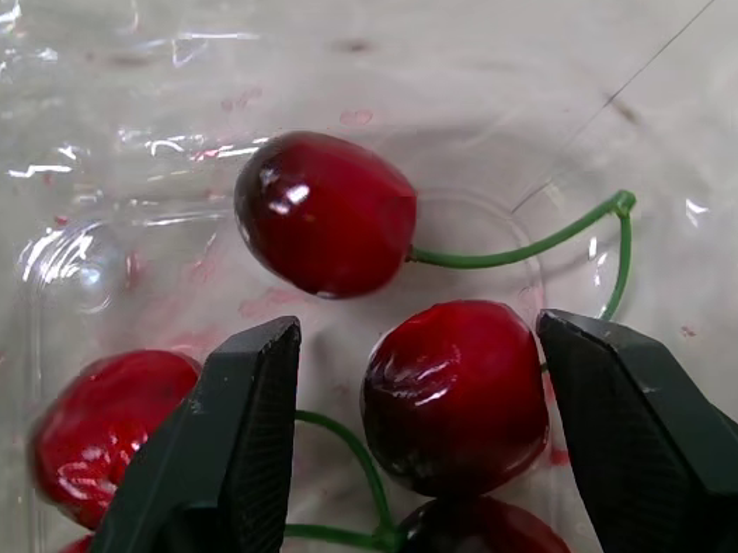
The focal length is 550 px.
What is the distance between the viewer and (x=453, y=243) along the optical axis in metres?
0.117

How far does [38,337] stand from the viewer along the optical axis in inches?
4.67

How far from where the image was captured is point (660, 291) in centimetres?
11.3

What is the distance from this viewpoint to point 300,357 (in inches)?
4.52

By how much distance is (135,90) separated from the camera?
0.123 m

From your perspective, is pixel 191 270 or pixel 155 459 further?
pixel 191 270

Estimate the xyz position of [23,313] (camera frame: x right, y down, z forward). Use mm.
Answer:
(-76, 8, 119)

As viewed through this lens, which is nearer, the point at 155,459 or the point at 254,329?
the point at 155,459

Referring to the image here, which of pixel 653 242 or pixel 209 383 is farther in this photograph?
pixel 653 242

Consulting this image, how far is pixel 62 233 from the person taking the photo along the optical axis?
0.122 m

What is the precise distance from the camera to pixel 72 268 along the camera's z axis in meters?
0.121

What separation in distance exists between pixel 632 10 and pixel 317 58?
7.0 cm

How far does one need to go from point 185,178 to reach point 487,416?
8.2 centimetres

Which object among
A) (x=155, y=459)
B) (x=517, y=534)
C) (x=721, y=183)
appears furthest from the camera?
(x=721, y=183)

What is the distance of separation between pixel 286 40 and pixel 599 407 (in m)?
0.099

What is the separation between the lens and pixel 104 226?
0.123m

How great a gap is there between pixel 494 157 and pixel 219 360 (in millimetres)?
71

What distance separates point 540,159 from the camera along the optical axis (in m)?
0.119

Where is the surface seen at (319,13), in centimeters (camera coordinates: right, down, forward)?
(-1.1, -5.9, 12.4)

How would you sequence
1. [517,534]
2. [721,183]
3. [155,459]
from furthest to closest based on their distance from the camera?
[721,183], [517,534], [155,459]

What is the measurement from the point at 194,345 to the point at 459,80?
0.268ft

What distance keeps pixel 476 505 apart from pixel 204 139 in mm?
95

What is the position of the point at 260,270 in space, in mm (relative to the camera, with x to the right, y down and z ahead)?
(-24, -1, 120)
